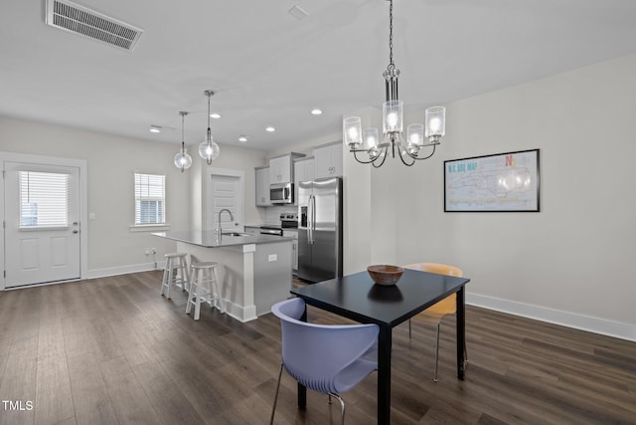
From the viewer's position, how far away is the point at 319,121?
4.77 meters

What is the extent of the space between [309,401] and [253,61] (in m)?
2.98

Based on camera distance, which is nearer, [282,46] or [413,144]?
[413,144]

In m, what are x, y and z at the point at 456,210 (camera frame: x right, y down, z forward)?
(1.88, -0.03, 3.86)

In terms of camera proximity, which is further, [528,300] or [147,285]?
[147,285]

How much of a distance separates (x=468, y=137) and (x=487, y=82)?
70 cm

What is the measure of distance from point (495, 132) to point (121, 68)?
4.28 metres

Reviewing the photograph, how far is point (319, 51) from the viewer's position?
2.64 m

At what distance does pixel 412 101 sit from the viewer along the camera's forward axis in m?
3.81

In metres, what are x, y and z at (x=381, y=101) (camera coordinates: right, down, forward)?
(0.85, -1.50, 3.85)

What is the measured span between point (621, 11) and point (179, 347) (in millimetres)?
4520

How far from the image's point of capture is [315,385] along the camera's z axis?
139 centimetres

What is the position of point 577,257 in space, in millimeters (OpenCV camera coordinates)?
(2751, 473, 3016)

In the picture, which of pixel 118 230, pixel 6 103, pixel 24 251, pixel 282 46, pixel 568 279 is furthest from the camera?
pixel 118 230

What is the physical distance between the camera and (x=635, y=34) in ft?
7.89

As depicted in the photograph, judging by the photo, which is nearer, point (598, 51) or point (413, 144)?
point (413, 144)

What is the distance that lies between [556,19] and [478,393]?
2.86m

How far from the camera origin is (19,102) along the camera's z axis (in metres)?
3.78

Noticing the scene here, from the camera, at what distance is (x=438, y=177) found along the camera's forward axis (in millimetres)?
4031

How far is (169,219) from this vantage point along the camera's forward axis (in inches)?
243

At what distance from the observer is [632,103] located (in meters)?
2.73

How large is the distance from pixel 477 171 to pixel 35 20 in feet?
15.0

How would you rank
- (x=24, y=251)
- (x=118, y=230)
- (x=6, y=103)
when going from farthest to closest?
(x=118, y=230) > (x=24, y=251) > (x=6, y=103)
